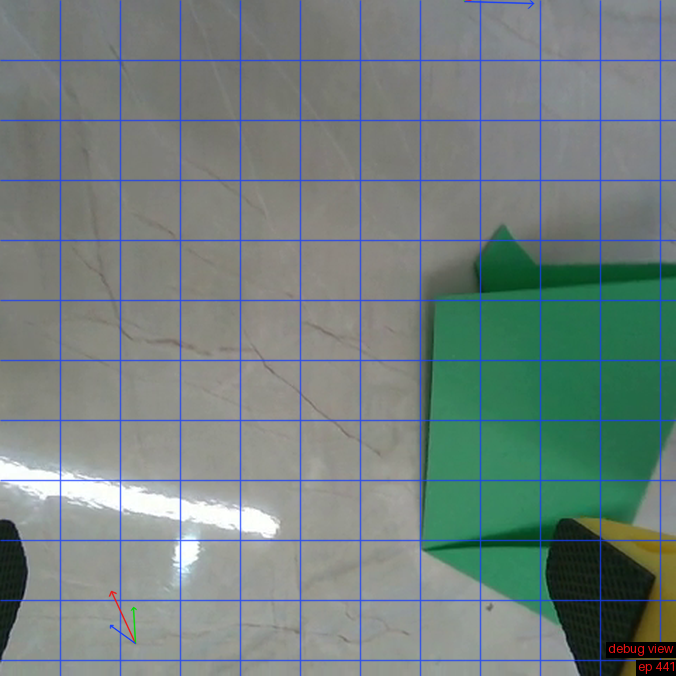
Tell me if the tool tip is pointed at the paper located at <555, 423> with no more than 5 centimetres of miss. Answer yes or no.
No
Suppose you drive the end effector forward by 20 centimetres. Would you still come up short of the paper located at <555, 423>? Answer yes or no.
No
